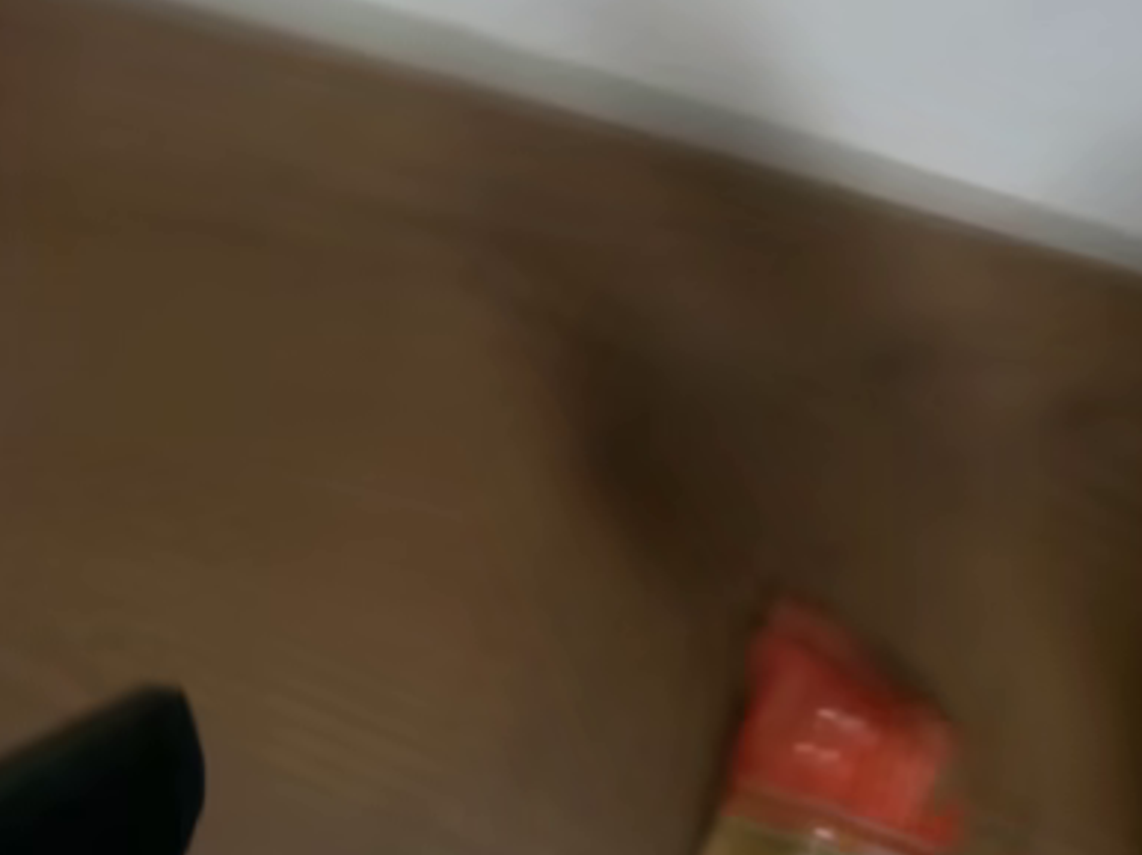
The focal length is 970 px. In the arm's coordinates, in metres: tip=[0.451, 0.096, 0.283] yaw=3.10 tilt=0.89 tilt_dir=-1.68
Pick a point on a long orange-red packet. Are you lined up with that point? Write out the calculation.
Long orange-red packet: pixel (837, 820)
Going straight down, the gripper lands at: (579, 819)
Error right in the image ≈ 0.087 m
Error up in the image ≈ 0.000 m
Image right, in the arm's axes = (cos(yaw), sin(yaw)) = (cos(3.10), sin(3.10)) = (-0.999, 0.042)
Image up, in the arm's axes = (-sin(yaw), cos(yaw)) = (-0.042, -0.999)
Move = error right · image right + error up · image up = 0.087 · (-0.999, 0.042) + 0.000 · (-0.042, -0.999) = (-0.087, 0.004) m
Goal = tip + move = (0.451, 0.096) + (-0.087, 0.004) = (0.364, 0.100) m
Distance to move = √((-0.087)² + 0.004²) = 0.087 m
Lined up (within 0.02 m)? 0.087 ≥ 0.02, so no
